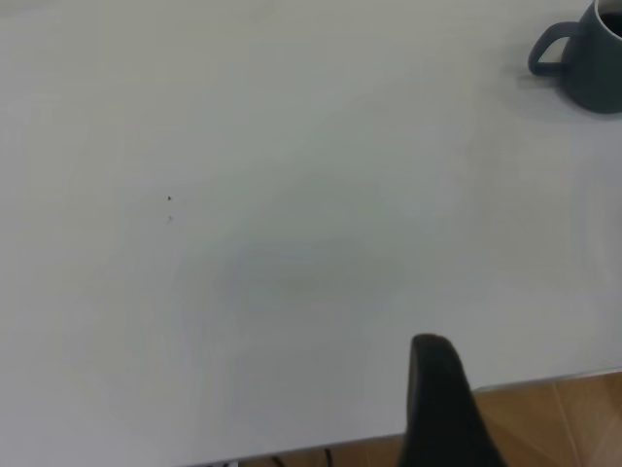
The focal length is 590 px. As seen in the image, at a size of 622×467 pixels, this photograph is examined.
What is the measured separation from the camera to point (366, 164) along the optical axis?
0.55m

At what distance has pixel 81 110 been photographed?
593 mm

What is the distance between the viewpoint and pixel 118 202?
1.786 feet

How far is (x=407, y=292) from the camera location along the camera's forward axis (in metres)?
0.49

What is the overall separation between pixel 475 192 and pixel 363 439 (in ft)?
0.77

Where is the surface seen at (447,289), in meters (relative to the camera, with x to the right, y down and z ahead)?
(0.107, 0.040, 0.493)

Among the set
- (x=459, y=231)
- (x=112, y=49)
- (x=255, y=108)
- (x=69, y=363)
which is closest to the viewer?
(x=69, y=363)

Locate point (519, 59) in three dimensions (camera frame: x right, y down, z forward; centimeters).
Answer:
(20.0, -18.0, 59.6)

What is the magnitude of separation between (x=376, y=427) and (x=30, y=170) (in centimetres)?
39.2

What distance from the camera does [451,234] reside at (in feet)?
1.69

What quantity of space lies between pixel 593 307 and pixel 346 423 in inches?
8.59

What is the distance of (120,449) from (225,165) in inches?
10.13

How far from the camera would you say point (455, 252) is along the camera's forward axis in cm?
50.7

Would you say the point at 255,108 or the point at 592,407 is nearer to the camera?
the point at 255,108

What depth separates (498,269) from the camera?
0.50m

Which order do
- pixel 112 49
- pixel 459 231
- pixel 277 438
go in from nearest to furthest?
pixel 277 438 < pixel 459 231 < pixel 112 49

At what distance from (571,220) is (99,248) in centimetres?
41.0

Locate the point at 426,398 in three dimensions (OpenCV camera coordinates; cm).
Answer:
(1.8, 2.6, 9.8)

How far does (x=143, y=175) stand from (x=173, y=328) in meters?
0.15

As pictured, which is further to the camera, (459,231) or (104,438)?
(459,231)

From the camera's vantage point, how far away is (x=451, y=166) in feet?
1.79

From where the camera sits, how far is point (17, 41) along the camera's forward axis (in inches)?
25.12

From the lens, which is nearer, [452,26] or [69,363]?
[69,363]
